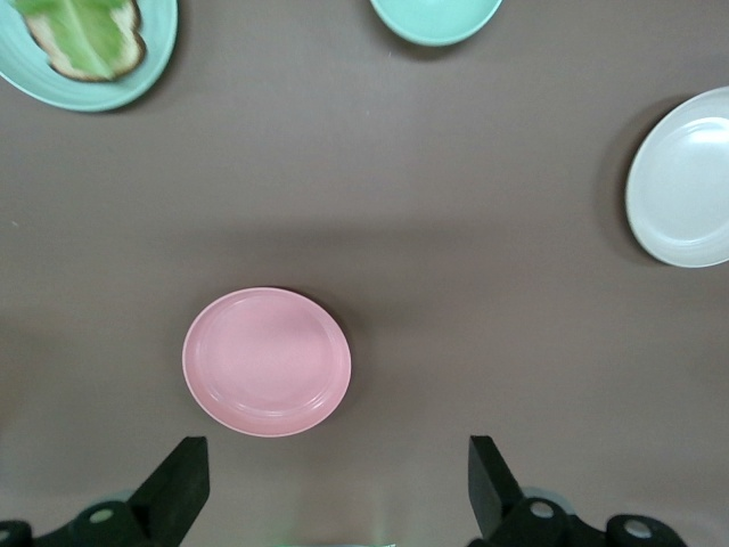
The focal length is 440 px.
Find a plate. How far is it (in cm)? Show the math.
Location: (267, 364)
Edge pixels: (183, 361), (350, 361)
Apparent size = 350 − 183 = 167 px
True size ≈ 19.5 cm
Distance from the camera = focal length × true size ÷ apparent size = 440 × 19.5 ÷ 167 = 51.4 cm
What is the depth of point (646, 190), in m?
0.50
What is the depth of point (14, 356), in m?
0.53
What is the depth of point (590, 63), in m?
0.46
